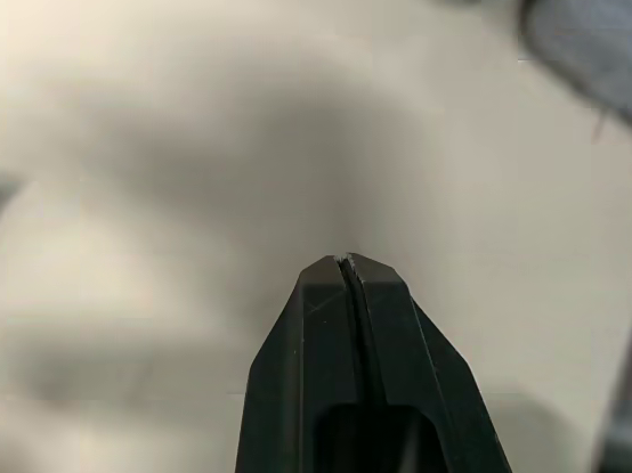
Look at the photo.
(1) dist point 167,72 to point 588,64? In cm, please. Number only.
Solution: 11.2
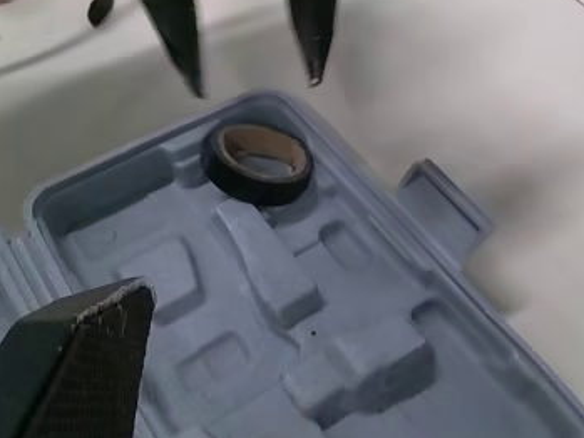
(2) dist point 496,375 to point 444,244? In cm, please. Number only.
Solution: 5.0
